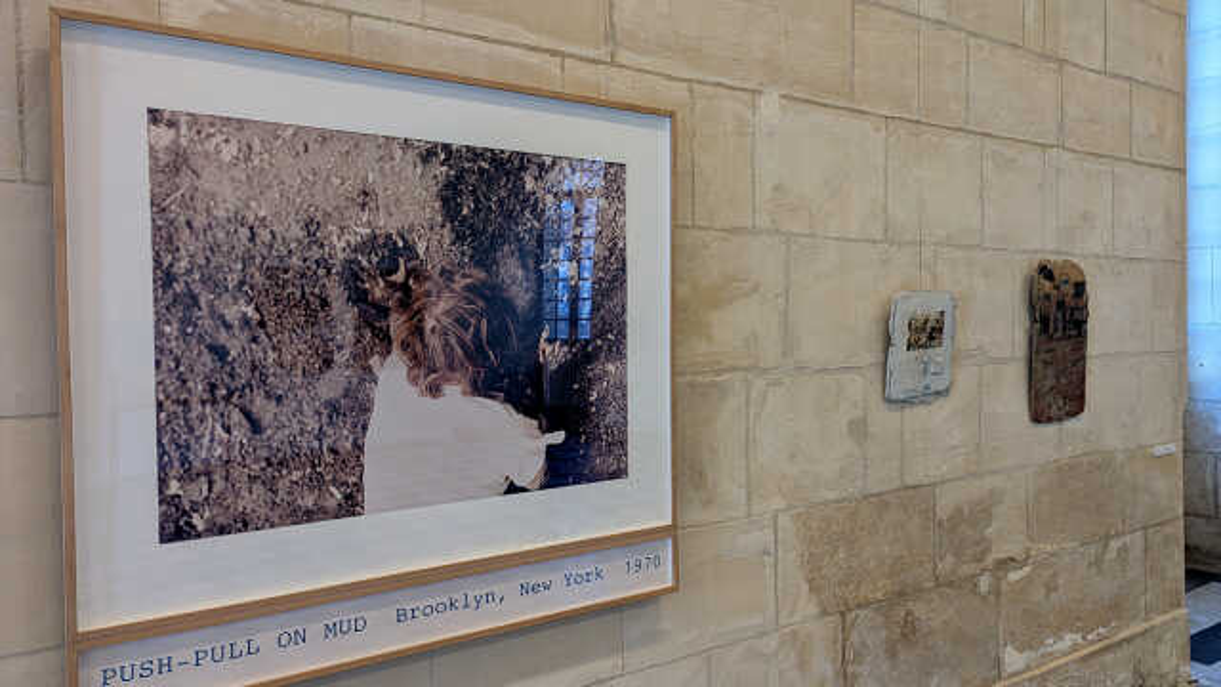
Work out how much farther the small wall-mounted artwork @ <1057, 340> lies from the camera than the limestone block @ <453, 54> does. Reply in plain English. The small wall-mounted artwork @ <1057, 340> sits 1.15 m further back.
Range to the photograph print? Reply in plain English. The depth is 1.74 m.
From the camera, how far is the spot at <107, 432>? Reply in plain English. Close to 1.53 m.
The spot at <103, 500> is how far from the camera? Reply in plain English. 1.54 m or so.
